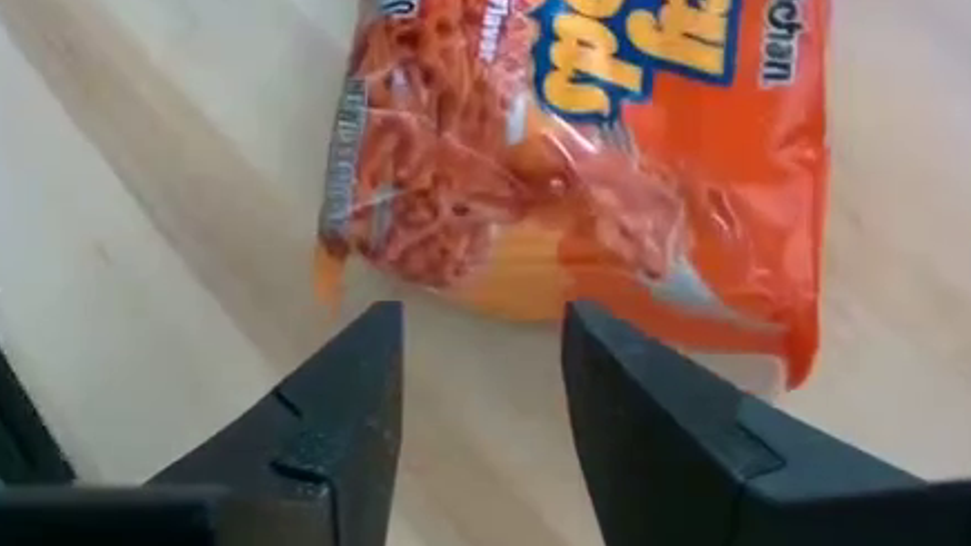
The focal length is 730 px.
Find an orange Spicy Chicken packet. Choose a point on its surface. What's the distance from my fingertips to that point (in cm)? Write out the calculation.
Where the fingertips would meet: at (499, 345), depth ≈ 10.9 cm
Orange Spicy Chicken packet: at (580, 141), depth ≈ 15.2 cm
Forward = object depth − fingertip depth = 15.2 − 10.9 = 4.3 cm
Right of the fingertips ≈ 2.1 cm
Down from the fingertips ≈ -3.5 cm
Distance = √(forward² + right² + down²) = √(4.3² + 2.1² + (-3.5)²) = 5.9 cm
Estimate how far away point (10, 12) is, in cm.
25.3
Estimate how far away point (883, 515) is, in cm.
4.2
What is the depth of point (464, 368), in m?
0.184
